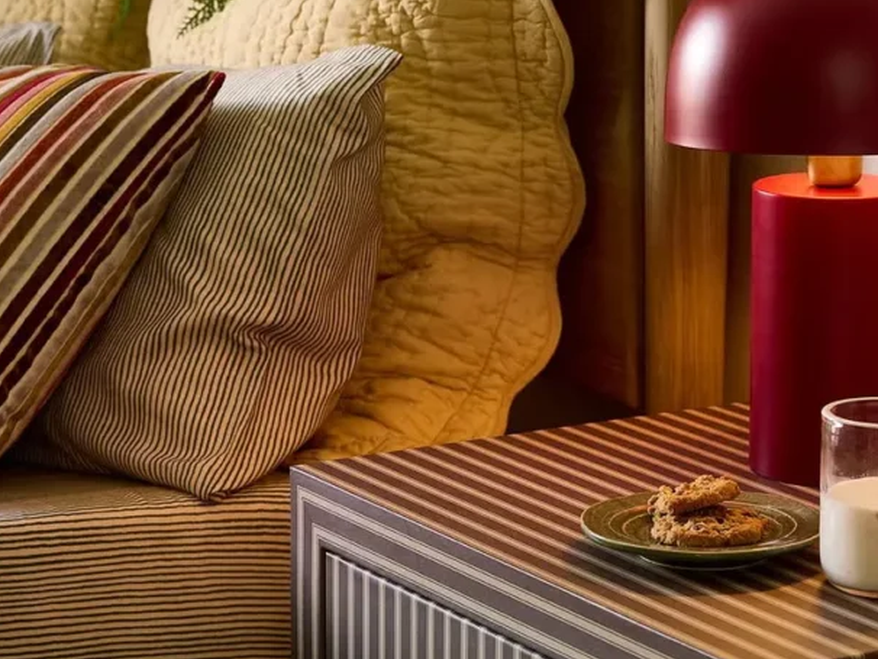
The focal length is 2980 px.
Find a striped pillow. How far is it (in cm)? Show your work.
Position in the image: (241, 291)
Endpoints: (139, 474), (375, 47)
Size in the image = sqrt((375 - 139)^2 + (474 - 47)^2) = 488 px
Actual size: about 33.7 cm
Depth = focal length * actual size / size in the image = 2980 * 33.7 / 488 = 205.8 cm
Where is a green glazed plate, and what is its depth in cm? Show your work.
Position in the image: (636, 532)
Endpoints: (583, 529), (817, 532)
Size in the image = sqrt((817 - 583)^2 + (532 - 529)^2) = 234 px
Actual size: about 13.6 cm
Depth = focal length * actual size / size in the image = 2980 * 13.6 / 234 = 173.2 cm
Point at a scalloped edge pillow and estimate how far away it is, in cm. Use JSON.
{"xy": [435, 147], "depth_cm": 218.2}
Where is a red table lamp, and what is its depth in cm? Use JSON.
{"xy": [835, 113], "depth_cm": 175.9}
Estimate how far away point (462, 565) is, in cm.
174.6
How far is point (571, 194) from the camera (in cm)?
218.8
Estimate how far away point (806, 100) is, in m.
1.762
